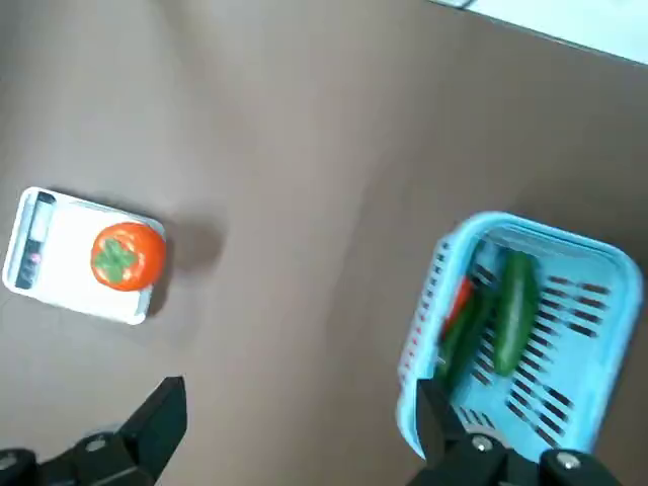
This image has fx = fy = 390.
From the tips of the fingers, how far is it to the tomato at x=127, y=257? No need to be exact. roughly 0.37 metres
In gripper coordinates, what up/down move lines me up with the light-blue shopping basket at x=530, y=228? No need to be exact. up: 0.04 metres
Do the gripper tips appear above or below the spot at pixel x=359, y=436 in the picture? above
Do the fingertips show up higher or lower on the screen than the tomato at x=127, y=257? lower
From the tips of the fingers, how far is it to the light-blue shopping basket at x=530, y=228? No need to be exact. roughly 0.34 metres
